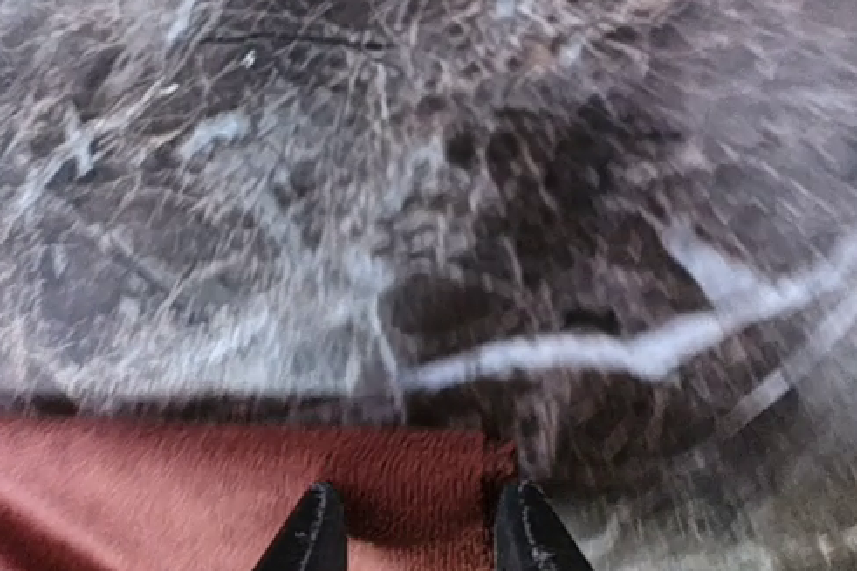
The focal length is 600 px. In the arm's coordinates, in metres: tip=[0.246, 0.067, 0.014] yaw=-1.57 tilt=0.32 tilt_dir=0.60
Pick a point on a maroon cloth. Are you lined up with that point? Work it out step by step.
Maroon cloth: pixel (13, 517)
Going straight down, the gripper lands at: (422, 500)
Gap right in the image: about -0.116 m
Gap up in the image: about -0.039 m
Image right, in the arm's axes = (cos(yaw), sin(yaw)) = (cos(-1.57), sin(-1.57)) = (0.001, -1.000)
Image up, in the arm's axes = (-sin(yaw), cos(yaw)) = (1.000, 0.001)
Move = gap right * image right + gap up * image up = -0.116 * (0.001, -1.000) + (-0.039) * (1.000, 0.001) = (-0.039, 0.116) m
New position = tip + move = (0.246, 0.067) + (-0.039, 0.116) = (0.207, 0.183) m
Distance to move = sqrt((-0.039)^2 + 0.116^2) = 0.122 m
Lined up (within 0.02 m)? 0.122 >= 0.02, so no
